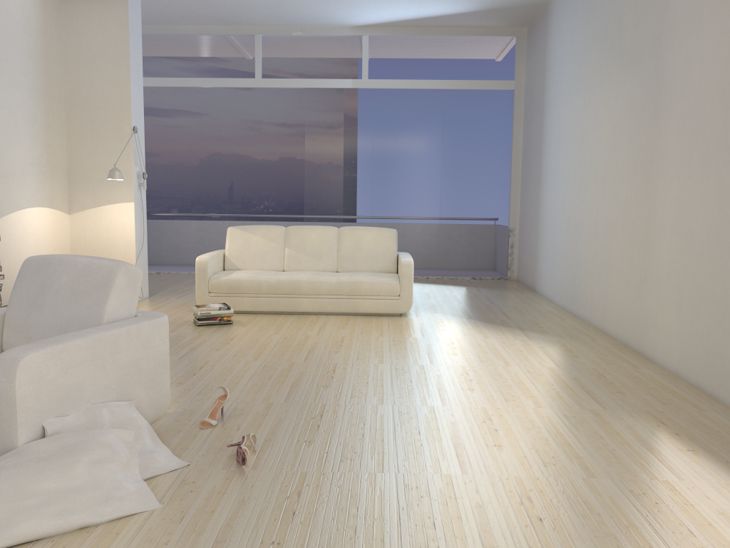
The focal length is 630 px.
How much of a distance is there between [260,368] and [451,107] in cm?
602

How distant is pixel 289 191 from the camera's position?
15316 millimetres

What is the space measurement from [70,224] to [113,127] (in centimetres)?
115

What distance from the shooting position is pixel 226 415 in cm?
334

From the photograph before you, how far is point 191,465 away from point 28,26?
515cm

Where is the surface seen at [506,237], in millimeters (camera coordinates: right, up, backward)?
(2080, 529, -9294)

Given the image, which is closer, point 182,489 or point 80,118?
point 182,489

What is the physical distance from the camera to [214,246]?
1053 cm

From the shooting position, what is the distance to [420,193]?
30.3ft

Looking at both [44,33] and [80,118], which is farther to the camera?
[80,118]

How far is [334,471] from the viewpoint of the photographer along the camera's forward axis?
2675 millimetres

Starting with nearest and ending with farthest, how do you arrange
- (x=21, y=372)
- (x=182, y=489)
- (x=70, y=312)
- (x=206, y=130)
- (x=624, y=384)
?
(x=21, y=372), (x=182, y=489), (x=70, y=312), (x=624, y=384), (x=206, y=130)

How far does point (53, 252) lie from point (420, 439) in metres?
4.99

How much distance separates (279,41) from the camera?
9.48 meters

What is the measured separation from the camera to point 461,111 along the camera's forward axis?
29.9 ft

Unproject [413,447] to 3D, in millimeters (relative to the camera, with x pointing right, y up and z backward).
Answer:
(224, -808, -2942)

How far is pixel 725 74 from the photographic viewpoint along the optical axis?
12.1ft

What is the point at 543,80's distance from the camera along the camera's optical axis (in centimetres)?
792

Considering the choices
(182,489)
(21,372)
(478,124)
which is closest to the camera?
(21,372)

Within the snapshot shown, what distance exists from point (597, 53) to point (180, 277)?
243 inches

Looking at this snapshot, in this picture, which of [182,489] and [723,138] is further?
[723,138]

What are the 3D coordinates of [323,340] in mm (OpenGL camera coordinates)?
(-342, -541, -5184)

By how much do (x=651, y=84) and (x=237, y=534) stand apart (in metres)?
4.29
